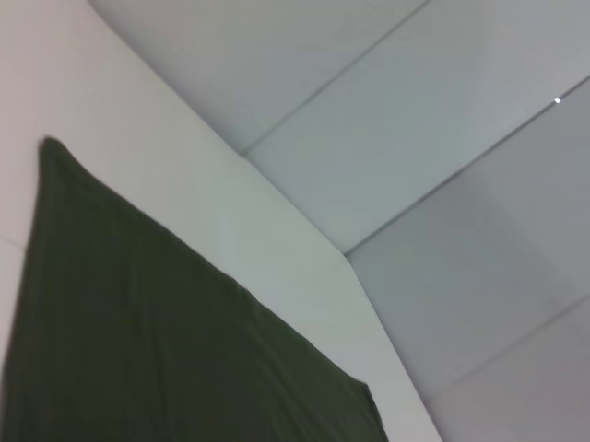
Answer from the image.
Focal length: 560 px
Depth reading at the shirt at x=139, y=349? In centimetres, please. Roughly is fine. Reply in plain English.
=> That's 39cm.
does the surface at x=440, y=109 exceed 150cm in distance from the camera
(Y/N)
=> N
How much is the distance from the surface at x=440, y=109 to the shirt at x=139, y=349? In centimetres, please. Roughly is fine. Reply in plain English.
=> Best guess: 88cm.
Can you tell how much farther the camera is from the surface at x=491, y=160 than from the surface at x=247, y=255? In centimetres, please. Roughly is fine. Reply in plain English.
=> 47cm behind.
